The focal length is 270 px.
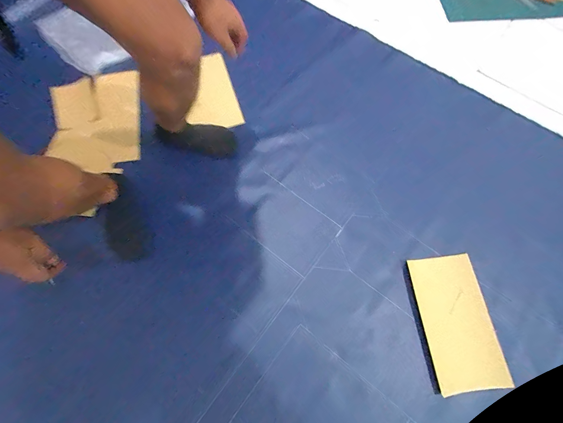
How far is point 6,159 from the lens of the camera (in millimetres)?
374

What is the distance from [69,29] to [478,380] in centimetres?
154.3

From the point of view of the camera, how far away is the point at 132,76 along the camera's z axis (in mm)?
918

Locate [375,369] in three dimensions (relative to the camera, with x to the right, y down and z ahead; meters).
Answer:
(0.215, 0.362, 0.613)

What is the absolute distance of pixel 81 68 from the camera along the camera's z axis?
0.897m

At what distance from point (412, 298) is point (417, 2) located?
1.236m

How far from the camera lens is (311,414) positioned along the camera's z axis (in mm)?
601

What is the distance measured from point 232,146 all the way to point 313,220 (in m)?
0.340

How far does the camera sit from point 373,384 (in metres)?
0.599

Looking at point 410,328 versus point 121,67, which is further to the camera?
point 121,67

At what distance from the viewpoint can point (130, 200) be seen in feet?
2.533

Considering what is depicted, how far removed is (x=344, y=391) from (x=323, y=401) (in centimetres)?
5.3

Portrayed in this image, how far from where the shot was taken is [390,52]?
0.919 m

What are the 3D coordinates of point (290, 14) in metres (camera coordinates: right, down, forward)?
(0.033, -0.739, 1.004)

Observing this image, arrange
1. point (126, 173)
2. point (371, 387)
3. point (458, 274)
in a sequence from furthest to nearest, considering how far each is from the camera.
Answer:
point (126, 173) > point (458, 274) > point (371, 387)

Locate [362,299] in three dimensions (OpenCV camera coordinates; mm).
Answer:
(204, 220, 669)

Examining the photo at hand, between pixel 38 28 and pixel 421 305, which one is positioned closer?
pixel 421 305

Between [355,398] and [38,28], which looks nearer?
[355,398]

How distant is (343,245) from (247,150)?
39.9 centimetres

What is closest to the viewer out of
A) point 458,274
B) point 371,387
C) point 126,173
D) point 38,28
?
point 371,387

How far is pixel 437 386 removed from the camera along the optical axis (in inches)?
23.10

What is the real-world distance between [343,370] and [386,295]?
0.668 ft

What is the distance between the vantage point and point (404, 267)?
26.68 inches
